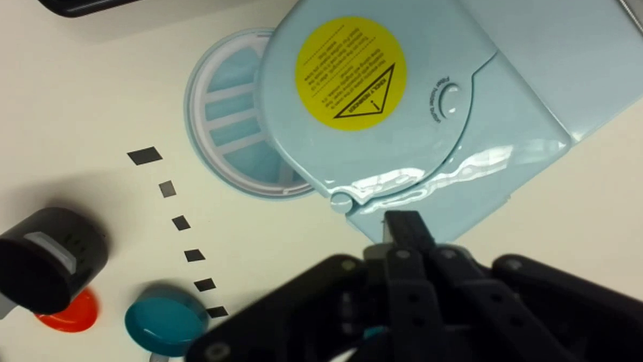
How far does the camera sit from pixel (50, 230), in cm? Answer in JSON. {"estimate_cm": 46.1}
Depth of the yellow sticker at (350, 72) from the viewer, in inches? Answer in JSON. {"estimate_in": 9.0}
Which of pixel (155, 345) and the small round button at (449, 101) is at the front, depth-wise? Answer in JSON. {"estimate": "small round button at (449, 101)"}
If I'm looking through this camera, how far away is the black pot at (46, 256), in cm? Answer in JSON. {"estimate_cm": 44.4}
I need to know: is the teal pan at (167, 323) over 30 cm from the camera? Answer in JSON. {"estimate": true}
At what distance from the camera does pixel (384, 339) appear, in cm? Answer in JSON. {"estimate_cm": 9.2}
